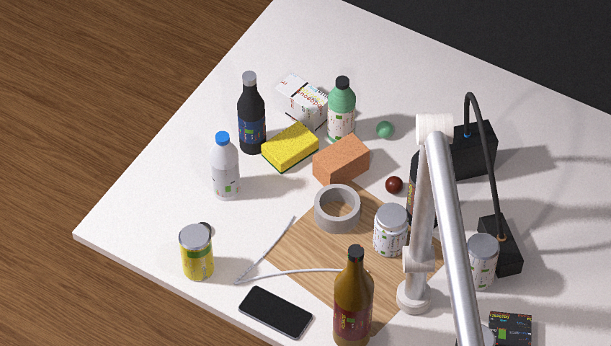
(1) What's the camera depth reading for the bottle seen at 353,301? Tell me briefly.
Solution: Looks like 2.38 m.
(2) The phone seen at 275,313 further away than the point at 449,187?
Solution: yes
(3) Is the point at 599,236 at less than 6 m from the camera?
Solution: yes
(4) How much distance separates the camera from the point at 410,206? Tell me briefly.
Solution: About 2.66 m from the camera.
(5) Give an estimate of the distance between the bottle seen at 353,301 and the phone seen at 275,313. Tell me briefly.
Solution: roughly 0.25 m
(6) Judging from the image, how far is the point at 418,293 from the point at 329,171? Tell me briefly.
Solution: About 0.35 m apart.
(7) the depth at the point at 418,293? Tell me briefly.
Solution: Approximately 2.54 m.
